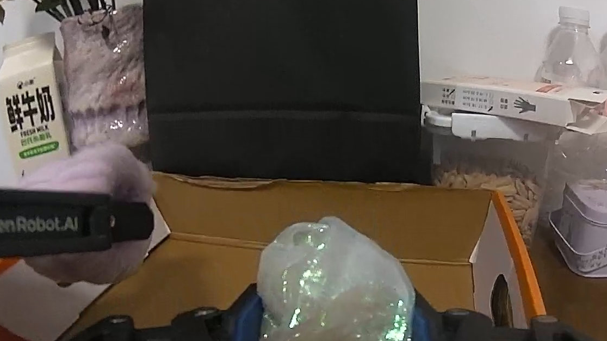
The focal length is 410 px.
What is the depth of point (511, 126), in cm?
28.0
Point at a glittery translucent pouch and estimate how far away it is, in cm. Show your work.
Position in the image: (337, 297)
Edge pixels: (262, 299), (411, 314)
Size in the image = sqrt((411 - 262)**2 + (314 - 299)**2) = 150 px
Actual size ~ 4.5 cm
Distance = focal length * actual size / size in the image = 410 * 4.5 / 150 = 12.3 cm
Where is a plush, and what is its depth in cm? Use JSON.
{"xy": [107, 169], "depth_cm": 17.1}
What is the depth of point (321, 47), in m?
0.30
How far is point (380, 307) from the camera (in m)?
0.11
